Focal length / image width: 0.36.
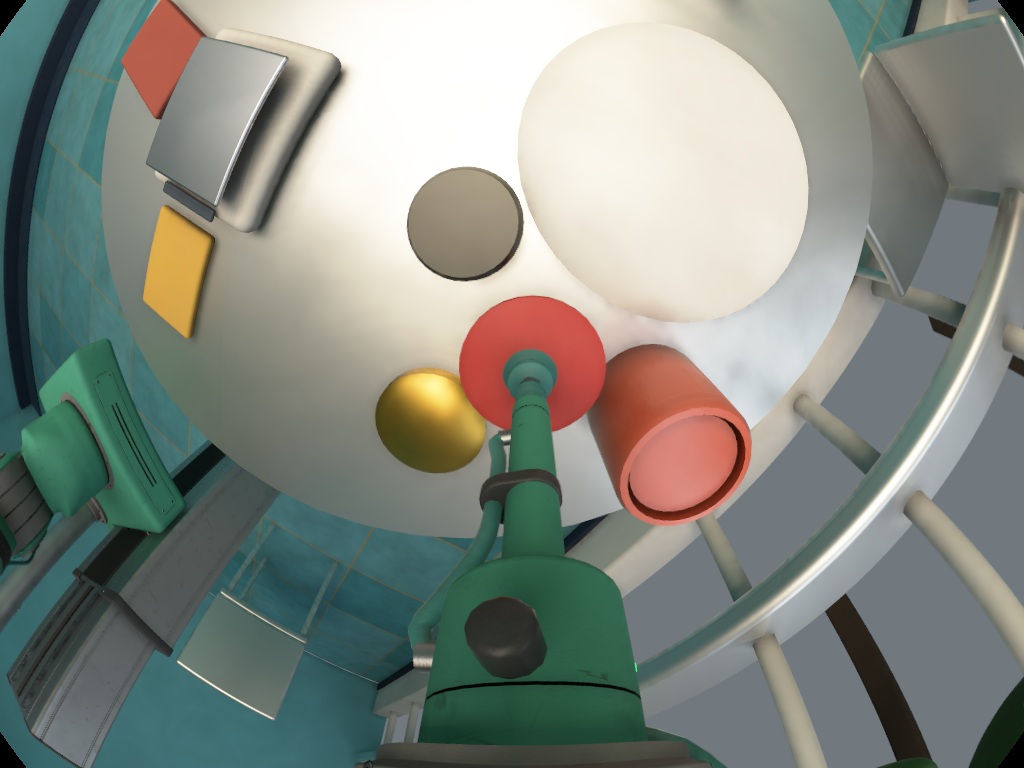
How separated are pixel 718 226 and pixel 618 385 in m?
0.15

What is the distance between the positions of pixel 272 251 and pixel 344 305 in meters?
0.09

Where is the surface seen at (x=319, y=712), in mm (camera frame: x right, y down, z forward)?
(-1410, 2407, 1712)

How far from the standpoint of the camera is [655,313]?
27.7 centimetres

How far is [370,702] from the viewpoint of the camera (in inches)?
79.29

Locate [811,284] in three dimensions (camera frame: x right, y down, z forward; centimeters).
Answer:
(28.3, -9.4, 26.4)

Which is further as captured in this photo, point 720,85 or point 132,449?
point 132,449

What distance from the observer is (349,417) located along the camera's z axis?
33.3cm

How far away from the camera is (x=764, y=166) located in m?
0.22

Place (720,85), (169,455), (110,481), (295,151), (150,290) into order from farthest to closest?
(169,455) > (110,481) > (150,290) > (295,151) > (720,85)

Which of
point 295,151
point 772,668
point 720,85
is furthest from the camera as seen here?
point 772,668

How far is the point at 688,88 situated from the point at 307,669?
3.43 meters

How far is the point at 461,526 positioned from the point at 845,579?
802 millimetres

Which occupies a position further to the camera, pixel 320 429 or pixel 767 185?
pixel 320 429

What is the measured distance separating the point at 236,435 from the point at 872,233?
1.11m

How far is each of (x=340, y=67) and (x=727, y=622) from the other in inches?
39.43

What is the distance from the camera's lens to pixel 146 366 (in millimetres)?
1158

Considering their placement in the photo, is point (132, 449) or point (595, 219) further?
point (132, 449)

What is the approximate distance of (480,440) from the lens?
0.32 meters

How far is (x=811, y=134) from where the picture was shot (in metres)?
0.21

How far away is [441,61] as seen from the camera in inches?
8.25

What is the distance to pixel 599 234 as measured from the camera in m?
0.25

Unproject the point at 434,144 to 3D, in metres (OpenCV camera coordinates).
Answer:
(-0.059, -0.182, 0.239)
